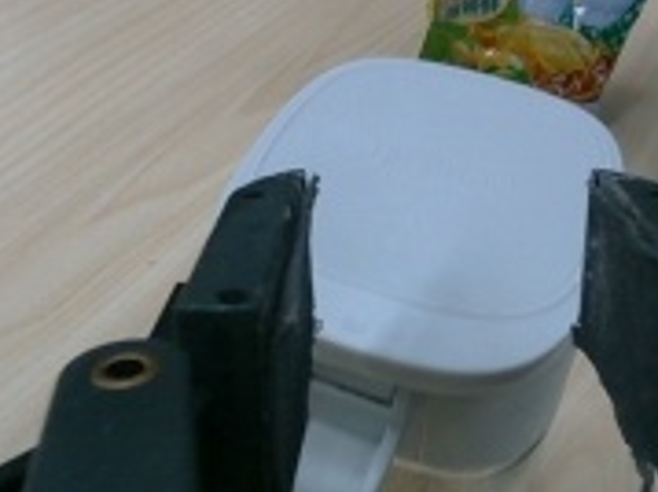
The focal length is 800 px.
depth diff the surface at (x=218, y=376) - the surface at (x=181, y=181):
-251 millimeters
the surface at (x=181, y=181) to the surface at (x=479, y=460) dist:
199 millimeters
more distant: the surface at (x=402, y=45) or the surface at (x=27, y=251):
the surface at (x=402, y=45)
